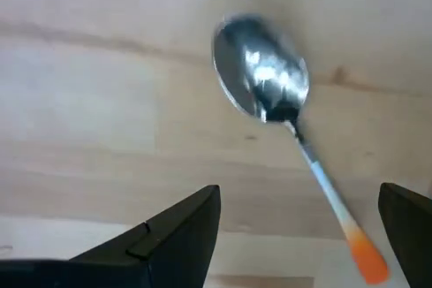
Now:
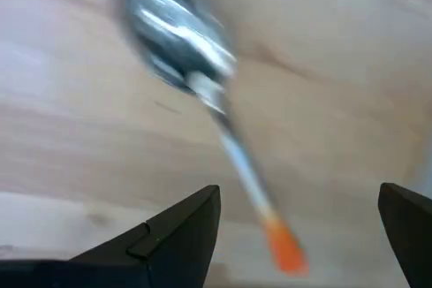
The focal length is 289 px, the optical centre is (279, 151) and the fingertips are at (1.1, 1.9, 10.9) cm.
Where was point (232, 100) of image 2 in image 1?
[310, 125]
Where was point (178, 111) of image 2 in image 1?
[267, 143]
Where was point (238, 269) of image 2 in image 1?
[322, 282]
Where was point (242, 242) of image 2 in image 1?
[328, 256]
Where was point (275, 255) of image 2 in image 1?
[358, 268]
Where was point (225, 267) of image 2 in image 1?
[313, 280]
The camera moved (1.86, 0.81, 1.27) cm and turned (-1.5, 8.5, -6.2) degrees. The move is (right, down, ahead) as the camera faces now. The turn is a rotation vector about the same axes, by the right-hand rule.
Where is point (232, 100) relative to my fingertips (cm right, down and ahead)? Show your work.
Same point in image 1: (310, 125)
Lens distortion: small
Corrected for the turn = (310, 125) rotated by (1.5, -8.5, 6.2) degrees = (270, 119)
Disparity in x = 270 - 232 = 38 px
Pixels from centre = 270 - 279 = -9 px
Depth = (focal length * move right - pixels from centre * move ahead) / disparity = (289 * 1.86 - (-9) * 1.27) / 38 = (537.54 - (-11.43)) / 38 = 548.97 / 38 = 14.4 cm
Right of the camera = (x - centre x) * depth / focal length = (232 - 279) * 14.4 / 289 = -2.3 cm
Down from the camera = (y - centre y) * depth / focal length = (100 - 151) * 14.4 / 289 = -2.5 cm
From the fingertips = (right, down, depth) - fingertips = (-2.3, -2.5, 14.4) - (1.1, 1.9, 10.9) = (-3.4, -4.4, 3.5) cm
If I closed now, would that point be between the fingertips? no
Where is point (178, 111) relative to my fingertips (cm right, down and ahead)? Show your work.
Same point in image 1: (267, 143)
Lens distortion: small
Corrected for the turn = (267, 143) rotated by (1.5, -8.5, 6.2) degrees = (225, 132)
Disparity in x = 225 - 178 = 47 px
Pixels from centre = 225 - 279 = -54 px
Depth = (focal length * move right - pixels from centre * move ahead) / disparity = (289 * 1.86 - (-54) * 1.27) / 47 = (537.54 - (-68.58)) / 47 = 606.12 / 47 = 12.9 cm
Right of the camera = (x - centre x) * depth / focal length = (178 - 279) * 12.9 / 289 = -4.5 cm
Down from the camera = (y - centre y) * depth / focal length = (111 - 151) * 12.9 / 289 = -1.8 cm
From the fingertips = (right, down, depth) - fingertips = (-4.5, -1.8, 12.9) - (1.1, 1.9, 10.9) = (-5.6, -3.7, 2.0) cm
If I closed now, would that point be between the fingertips? no
